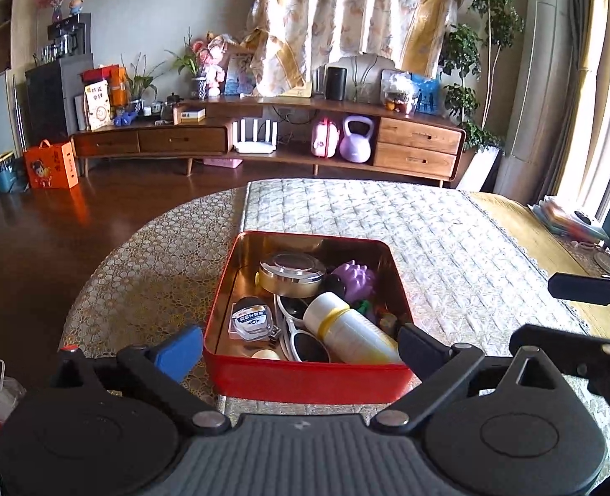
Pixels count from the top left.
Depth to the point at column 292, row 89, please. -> Somewhere near 1.71 metres.
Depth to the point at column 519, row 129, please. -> Somewhere near 1.51 metres.
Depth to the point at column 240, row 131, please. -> Somewhere near 1.78 metres.
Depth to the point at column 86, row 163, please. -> Somewhere near 1.74 metres.
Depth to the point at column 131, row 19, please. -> Somewhere near 1.46 metres.
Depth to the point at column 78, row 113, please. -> Somewhere near 1.55 metres.
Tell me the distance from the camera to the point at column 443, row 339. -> 0.33 metres, roughly.
